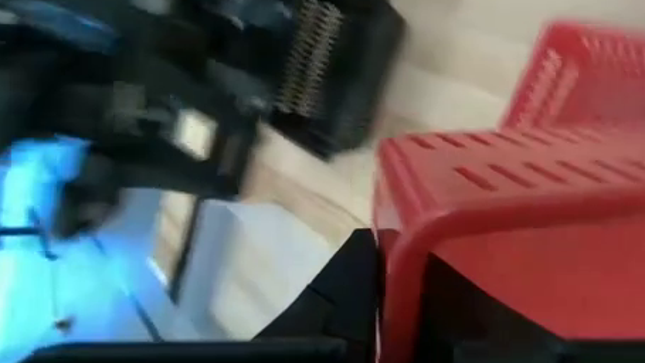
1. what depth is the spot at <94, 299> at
3281 mm
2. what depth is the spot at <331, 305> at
69 mm
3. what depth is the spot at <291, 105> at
498 mm
